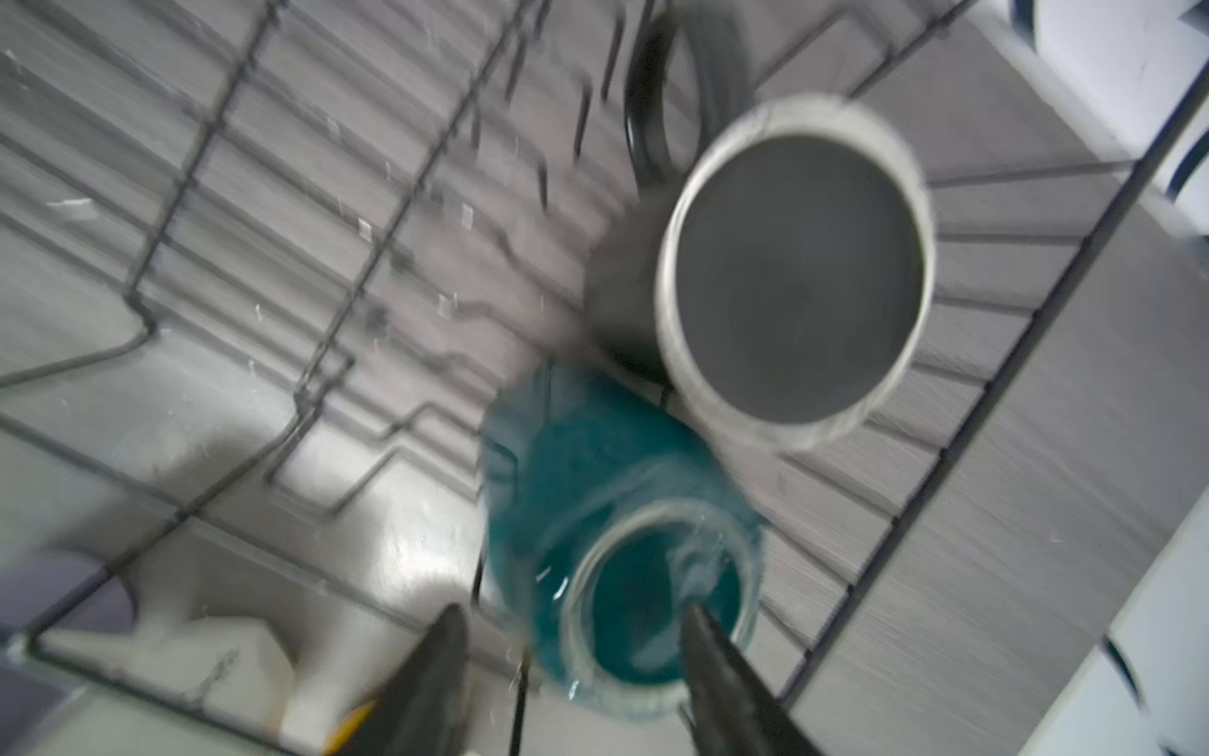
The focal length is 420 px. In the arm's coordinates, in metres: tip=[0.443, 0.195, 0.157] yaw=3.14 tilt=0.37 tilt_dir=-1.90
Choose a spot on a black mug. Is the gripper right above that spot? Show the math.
Black mug: at (757, 279)
Where the gripper would land: (553, 450)
Offset right in the image ~ 0.047 m
Offset up in the image ~ 0.074 m
Image right, in the arm's axes = (cos(yaw), sin(yaw)) = (cos(3.14), sin(3.14)) = (-1.000, 0.002)
Image up, in the arm's axes = (-sin(yaw), cos(yaw)) = (-0.002, -1.000)
Move = offset right * image right + offset up * image up = 0.047 * (-1.000, 0.002) + 0.074 * (-0.002, -1.000) = (-0.047, -0.074) m
Target = tip + move = (0.443, 0.195) + (-0.047, -0.074) = (0.396, 0.121) m
Distance to move = sqrt((-0.047)**2 + (-0.074)**2) = 0.088 m
Lined up (within 0.02 m)? 0.088 >= 0.02, so no
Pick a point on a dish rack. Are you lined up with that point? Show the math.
Dish rack: at (317, 290)
Where the gripper would land: (553, 450)
Offset right in the image ~ -0.111 m
Offset up in the image ~ 0.079 m
Image right, in the arm's axes = (cos(yaw), sin(yaw)) = (cos(3.14), sin(3.14)) = (-1.000, 0.002)
Image up, in the arm's axes = (-sin(yaw), cos(yaw)) = (-0.002, -1.000)
Move = offset right * image right + offset up * image up = -0.111 * (-1.000, 0.002) + 0.079 * (-0.002, -1.000) = (0.111, -0.079) m
Target = tip + move = (0.443, 0.195) + (0.111, -0.079) = (0.554, 0.116) m
Distance to move = sqrt(0.111**2 + (-0.079)**2) = 0.136 m
Lined up (within 0.02 m)? 0.136 >= 0.02, so no
